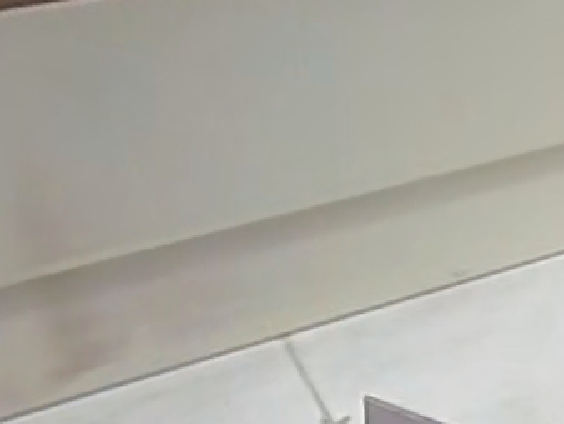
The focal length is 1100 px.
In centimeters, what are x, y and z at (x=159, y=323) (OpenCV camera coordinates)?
(-9.4, 8.6, 84.8)

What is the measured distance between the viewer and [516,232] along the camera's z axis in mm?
909

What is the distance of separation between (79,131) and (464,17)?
31.8 cm

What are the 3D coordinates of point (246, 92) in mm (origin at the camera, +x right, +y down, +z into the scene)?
(-27, -90, 838)

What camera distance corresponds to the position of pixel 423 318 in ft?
2.91

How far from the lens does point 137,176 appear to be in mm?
819

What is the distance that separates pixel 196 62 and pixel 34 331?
23.0 centimetres

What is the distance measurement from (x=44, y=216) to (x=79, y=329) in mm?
91

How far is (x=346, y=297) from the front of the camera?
35.18 inches

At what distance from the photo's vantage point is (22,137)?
784mm

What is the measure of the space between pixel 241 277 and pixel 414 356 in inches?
5.86

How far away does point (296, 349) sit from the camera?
869mm

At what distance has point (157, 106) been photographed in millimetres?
818

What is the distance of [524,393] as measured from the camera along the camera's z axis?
2.598 feet

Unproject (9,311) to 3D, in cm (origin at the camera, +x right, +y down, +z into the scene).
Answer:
(-19.6, 7.2, 79.9)

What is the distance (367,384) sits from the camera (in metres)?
0.80
